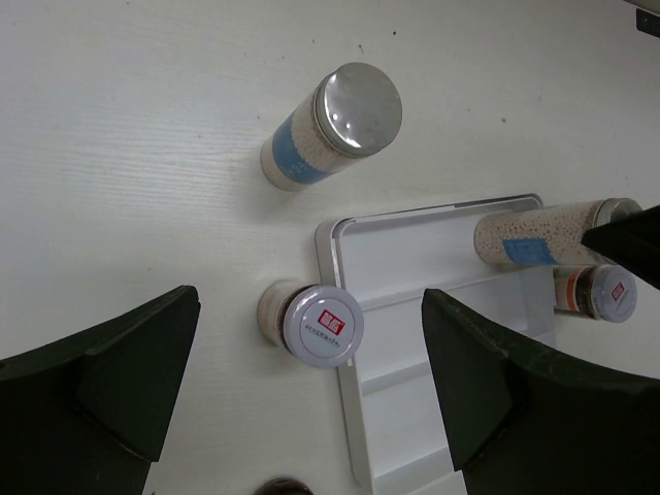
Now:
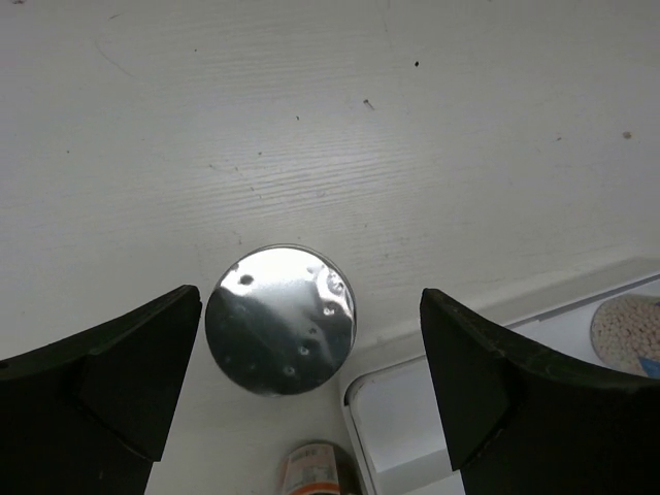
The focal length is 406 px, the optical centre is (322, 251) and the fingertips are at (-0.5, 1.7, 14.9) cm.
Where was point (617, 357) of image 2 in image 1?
[489, 246]
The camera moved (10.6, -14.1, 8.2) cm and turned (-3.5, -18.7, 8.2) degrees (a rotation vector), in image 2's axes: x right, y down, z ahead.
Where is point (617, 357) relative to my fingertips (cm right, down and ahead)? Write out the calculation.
Match in image 1: (489, 246)
Lens distortion: small
Corrected for the turn = (489, 246) rotated by (3.5, 18.7, -8.2) degrees = (671, 177)
Disparity in y = 177 - 357 = -180 px
Pixels from centre = 177 - 251 = -74 px
Depth = (focal length · move down - pixels from centre · move ahead) / disparity = (406 · (-14.1) - (-74) · 8.2) / (-180) = (-5724.6 - (-606.8)) / (-180) = -5117.8 / (-180) = 28.4 cm
Right of the camera ≈ 20.9 cm
Down from the camera ≈ 7.5 cm
Offset = (right, down, depth) - fingertips = (20.9, 7.5, 28.4) - (-0.5, 1.7, 14.9) = (21.4, 5.8, 13.5) cm
Would closing now pinch that exact spot? no
